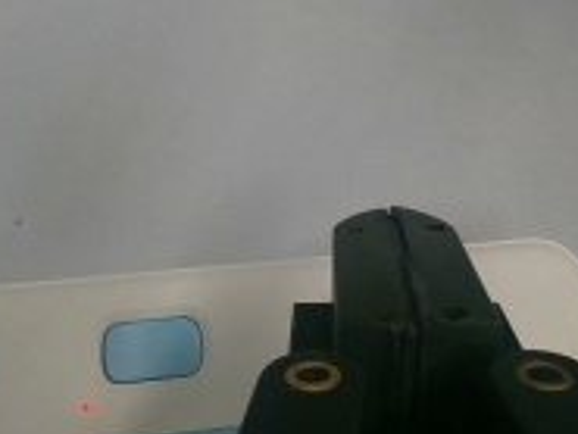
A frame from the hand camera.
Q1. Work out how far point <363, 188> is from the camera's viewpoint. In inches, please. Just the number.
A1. 7.0

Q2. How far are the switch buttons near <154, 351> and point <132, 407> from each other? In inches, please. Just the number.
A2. 0.4

